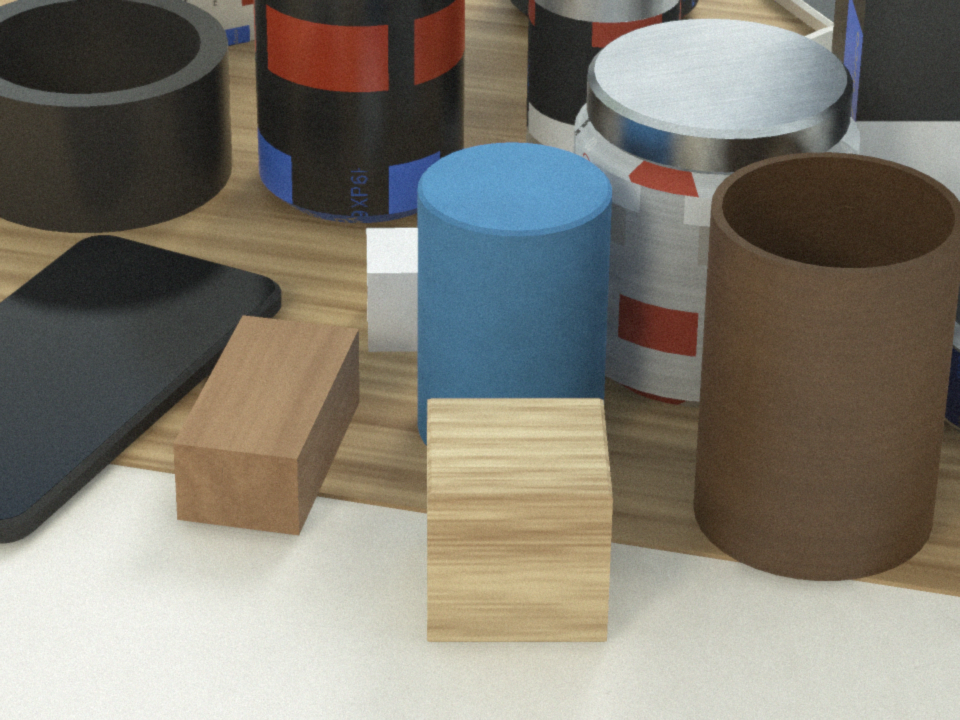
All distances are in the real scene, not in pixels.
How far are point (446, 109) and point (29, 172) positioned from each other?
142 mm

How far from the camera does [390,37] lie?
38.02 inches

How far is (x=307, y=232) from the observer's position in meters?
1.001

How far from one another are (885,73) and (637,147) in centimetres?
9.2

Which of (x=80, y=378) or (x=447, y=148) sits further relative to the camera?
(x=447, y=148)

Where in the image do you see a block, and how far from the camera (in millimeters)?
[267, 425], 848 millimeters

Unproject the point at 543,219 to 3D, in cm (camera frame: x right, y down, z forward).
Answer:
(1.8, -4.0, 83.6)

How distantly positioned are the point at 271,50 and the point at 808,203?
223 mm

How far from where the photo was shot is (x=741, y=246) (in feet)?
2.594

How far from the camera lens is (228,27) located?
112.0 centimetres

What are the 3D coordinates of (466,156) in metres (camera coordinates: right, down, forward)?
(-0.004, -0.060, 0.869)

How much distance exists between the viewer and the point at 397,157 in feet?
3.248

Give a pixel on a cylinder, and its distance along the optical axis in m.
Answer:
[512,275], 0.837 m

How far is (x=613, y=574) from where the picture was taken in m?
0.835

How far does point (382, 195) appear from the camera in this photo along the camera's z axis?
0.996m

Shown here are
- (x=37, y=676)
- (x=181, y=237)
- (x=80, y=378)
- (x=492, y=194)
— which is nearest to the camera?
(x=37, y=676)

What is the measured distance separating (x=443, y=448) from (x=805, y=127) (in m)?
0.154

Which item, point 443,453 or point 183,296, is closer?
point 443,453

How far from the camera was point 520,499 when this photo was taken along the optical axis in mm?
782
